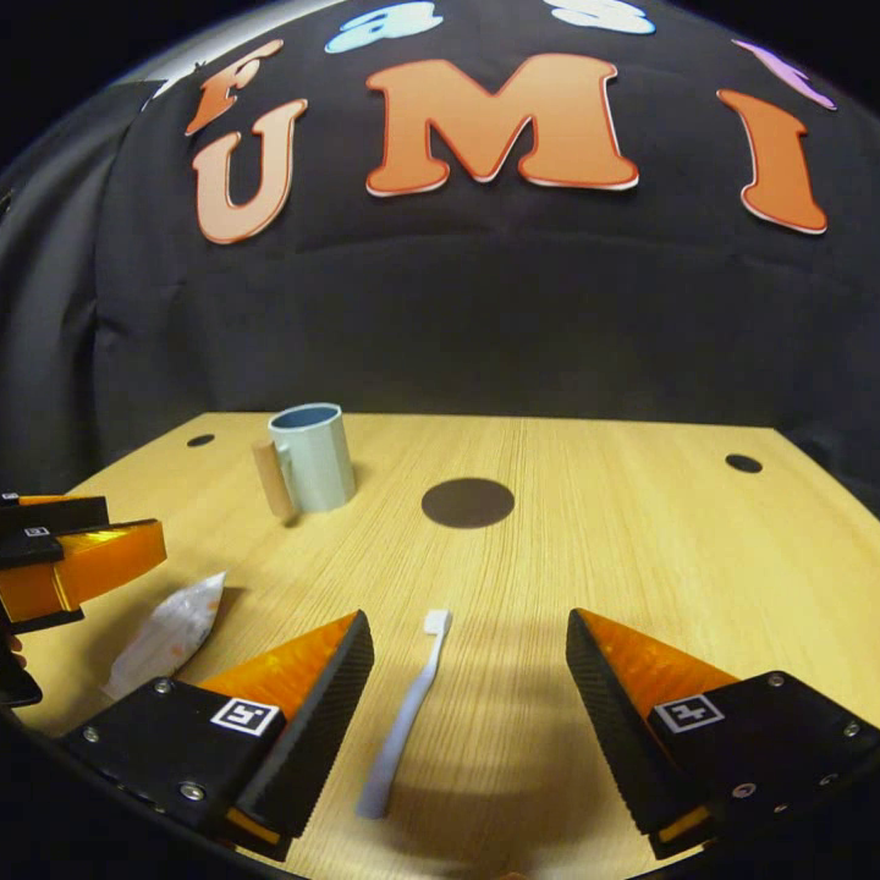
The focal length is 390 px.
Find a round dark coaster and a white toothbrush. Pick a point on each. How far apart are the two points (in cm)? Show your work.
Round dark coaster: pixel (468, 502), depth: about 40.0 cm
White toothbrush: pixel (436, 625), depth: about 24.7 cm
Gap in the image plane: about 8.1 cm
Depth gap = 40.0 - 24.7 = 15.3 cm
Total distance = sqrt(gap in the image plane^2 + depth gap^2) = sqrt(8.1^2 + 15.3^2) = 17.3 cm
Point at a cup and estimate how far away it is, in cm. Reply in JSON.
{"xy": [300, 460], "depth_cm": 36.1}
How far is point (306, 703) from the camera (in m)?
0.078
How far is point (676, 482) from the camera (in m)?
0.406
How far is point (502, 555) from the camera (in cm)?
32.3
